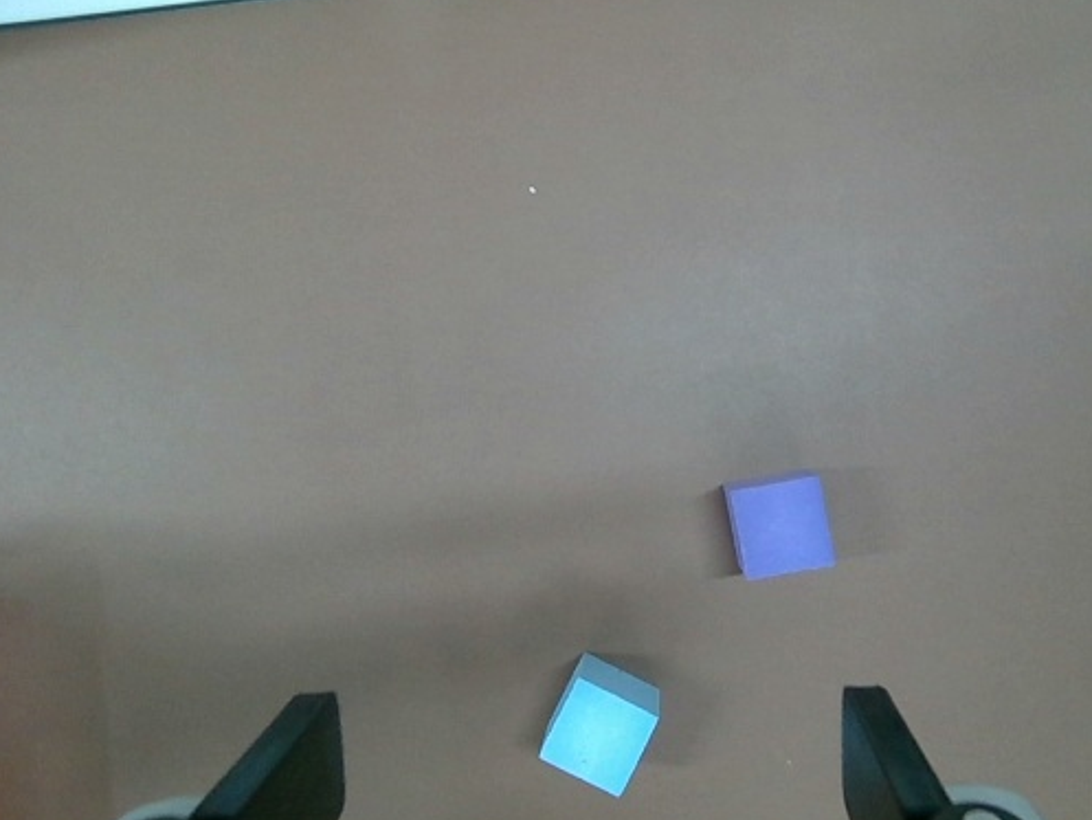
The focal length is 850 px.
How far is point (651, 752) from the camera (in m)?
0.612
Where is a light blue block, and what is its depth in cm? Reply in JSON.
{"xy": [603, 726], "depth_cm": 55.5}
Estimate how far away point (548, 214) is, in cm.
61.7
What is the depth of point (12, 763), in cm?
61.2
